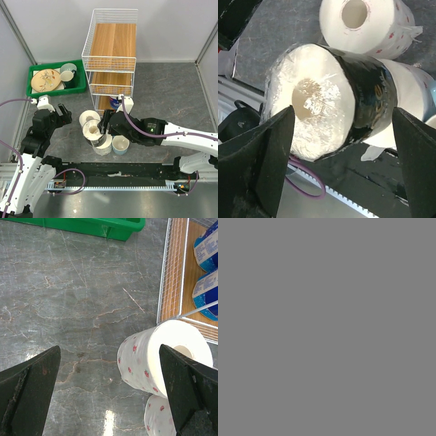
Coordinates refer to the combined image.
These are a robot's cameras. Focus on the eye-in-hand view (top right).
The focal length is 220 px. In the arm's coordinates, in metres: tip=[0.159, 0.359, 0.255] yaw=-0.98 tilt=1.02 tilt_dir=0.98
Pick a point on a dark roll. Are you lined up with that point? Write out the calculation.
Dark roll: at (365, 97)
Going straight down, the gripper lands at: (366, 109)
Gap right in the image ~ -0.003 m
Gap up in the image ~ 0.009 m
Image right, in the arm's axes = (cos(yaw), sin(yaw)) = (cos(-0.98), sin(-0.98)) = (0.557, -0.830)
Image up, in the arm's axes = (-sin(yaw), cos(yaw)) = (0.830, 0.557)
Move = gap right * image right + gap up * image up = -0.003 * (0.557, -0.830) + 0.009 * (0.830, 0.557) = (0.006, 0.008) m
Target = tip + move = (0.159, 0.359) + (0.006, 0.008) = (0.165, 0.367) m
Length of the move = sqrt(0.006**2 + 0.008**2) = 0.010 m
Lined up (within 0.02 m)? 0.010 < 0.02, so yes
